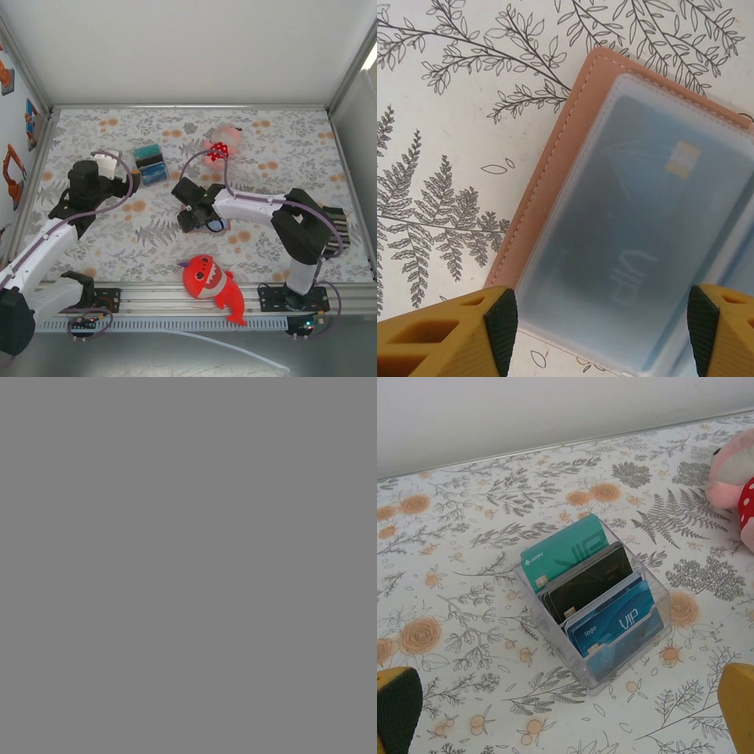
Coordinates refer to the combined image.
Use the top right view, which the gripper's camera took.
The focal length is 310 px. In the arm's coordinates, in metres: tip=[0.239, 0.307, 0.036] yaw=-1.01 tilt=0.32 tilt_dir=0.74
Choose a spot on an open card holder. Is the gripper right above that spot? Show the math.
Open card holder: at (545, 196)
Going straight down, the gripper lands at: (605, 278)
Error right in the image ≈ -0.021 m
Error up in the image ≈ 0.029 m
Image right, in the arm's axes = (cos(yaw), sin(yaw)) = (cos(-1.01), sin(-1.01)) = (0.532, -0.847)
Image up, in the arm's axes = (-sin(yaw), cos(yaw)) = (0.847, 0.532)
Move = error right · image right + error up · image up = -0.021 · (0.532, -0.847) + 0.029 · (0.847, 0.532) = (0.013, 0.033) m
Target = tip + move = (0.239, 0.307) + (0.013, 0.033) = (0.252, 0.340) m
Distance to move = √(0.013² + 0.033²) = 0.035 m
Lined up (within 0.02 m)? 0.035 ≥ 0.02, so no
